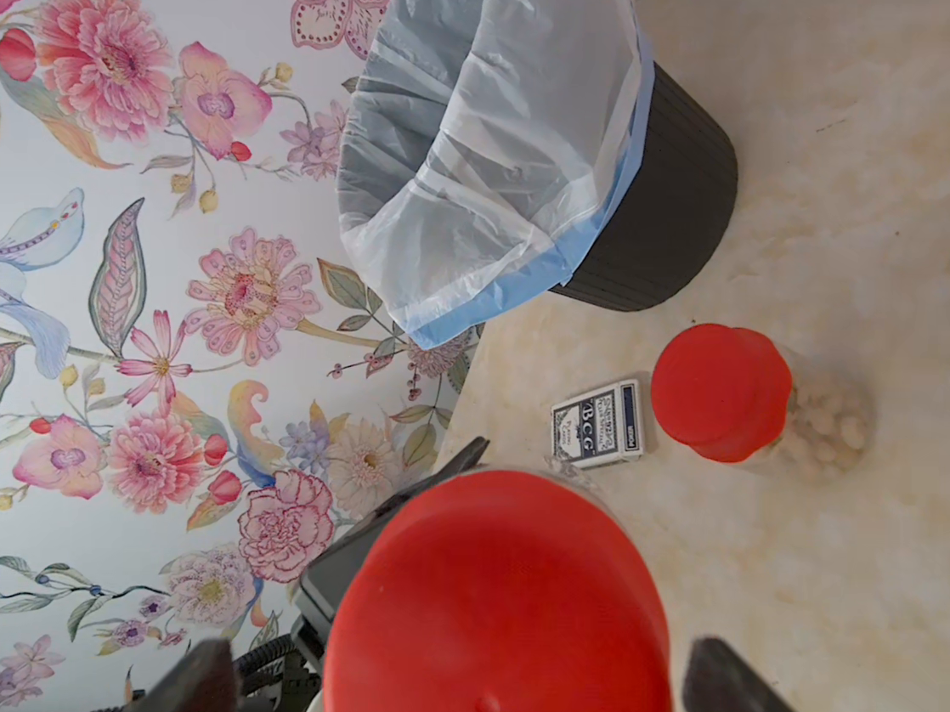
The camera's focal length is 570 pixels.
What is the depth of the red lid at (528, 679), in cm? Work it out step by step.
Real size ≈ 6.0 cm
Edges: (325, 679), (667, 679)
Apparent size = 667 - 325 = 342 px
Distance from the camera = focal length · real size / apparent size = 570 · 6.0 / 342 = 10.0 cm
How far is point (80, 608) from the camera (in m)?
0.70
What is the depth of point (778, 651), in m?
0.37
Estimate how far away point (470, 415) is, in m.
0.74
